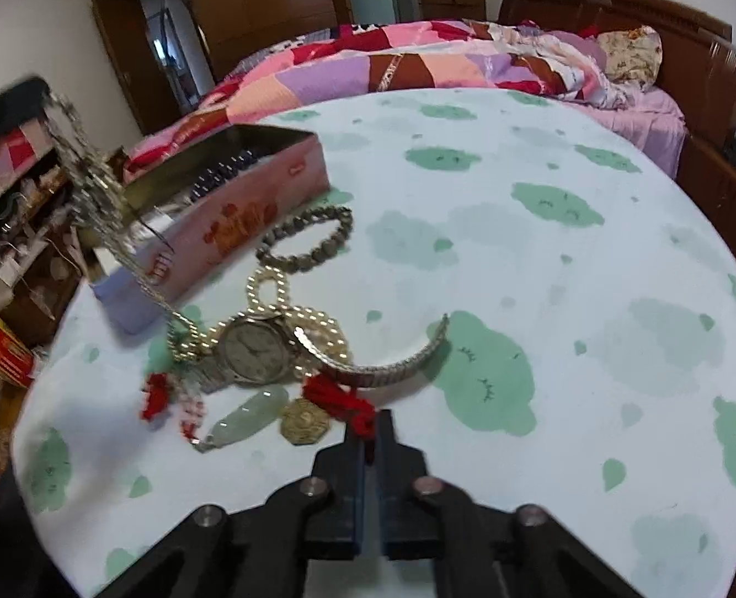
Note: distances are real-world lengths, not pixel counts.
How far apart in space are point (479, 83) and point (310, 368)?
977 mm

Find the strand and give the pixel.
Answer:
(110, 183)

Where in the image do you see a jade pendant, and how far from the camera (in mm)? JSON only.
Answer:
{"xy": [247, 415], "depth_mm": 138}

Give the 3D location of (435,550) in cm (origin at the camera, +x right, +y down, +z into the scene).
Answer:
(1.6, 5.6, 5.9)

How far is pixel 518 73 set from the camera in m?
0.806

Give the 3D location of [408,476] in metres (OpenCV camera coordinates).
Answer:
(0.011, 0.046, 0.079)

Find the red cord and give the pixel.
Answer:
(344,399)

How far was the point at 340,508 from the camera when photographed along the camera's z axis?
69 millimetres

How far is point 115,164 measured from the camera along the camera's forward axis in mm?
1631

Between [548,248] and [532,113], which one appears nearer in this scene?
[548,248]

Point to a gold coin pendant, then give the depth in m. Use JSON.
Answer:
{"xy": [304, 422], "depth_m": 0.133}

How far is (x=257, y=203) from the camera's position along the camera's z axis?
8.64 inches

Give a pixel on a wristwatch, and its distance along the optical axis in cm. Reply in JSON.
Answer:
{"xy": [256, 349], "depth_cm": 14.3}

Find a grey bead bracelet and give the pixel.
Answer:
(305, 239)

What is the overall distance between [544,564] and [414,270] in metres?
0.157

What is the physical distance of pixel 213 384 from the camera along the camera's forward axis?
0.495ft

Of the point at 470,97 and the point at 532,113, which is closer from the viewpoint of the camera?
the point at 532,113

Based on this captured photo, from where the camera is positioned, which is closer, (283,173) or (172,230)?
(172,230)

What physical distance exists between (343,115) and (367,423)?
0.376 meters

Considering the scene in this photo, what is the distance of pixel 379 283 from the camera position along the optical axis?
0.597 ft

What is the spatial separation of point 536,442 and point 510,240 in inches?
4.79

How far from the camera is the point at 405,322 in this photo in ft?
0.532

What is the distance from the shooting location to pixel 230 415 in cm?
13.9
